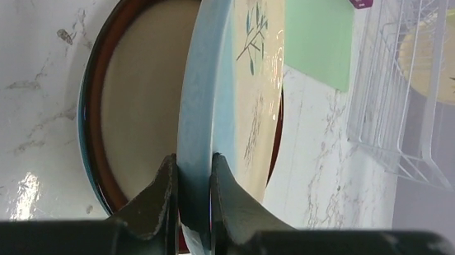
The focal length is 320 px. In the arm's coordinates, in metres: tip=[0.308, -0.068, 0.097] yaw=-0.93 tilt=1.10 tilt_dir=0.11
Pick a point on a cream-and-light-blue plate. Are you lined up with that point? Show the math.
Cream-and-light-blue plate: pixel (247, 76)
Going straight down, the gripper lands at: (113, 152)
Offset right in the image ≈ 0.064 m
Offset up in the image ≈ 0.049 m
Image right, in the arm's axes = (cos(yaw), sin(yaw)) = (cos(-0.93), sin(-0.93)) = (0.598, -0.802)
Image up, in the arm's axes = (-sin(yaw), cos(yaw)) = (0.802, 0.598)
Move = offset right * image right + offset up * image up = 0.064 * (0.598, -0.802) + 0.049 * (0.802, 0.598) = (0.078, -0.022) m
New position = tip + move = (0.308, -0.068) + (0.078, -0.022) = (0.386, -0.090) m
Length of the move = sqrt(0.078^2 + (-0.022)^2) = 0.081 m
Lined up (within 0.02 m)? 0.081 >= 0.02, so no
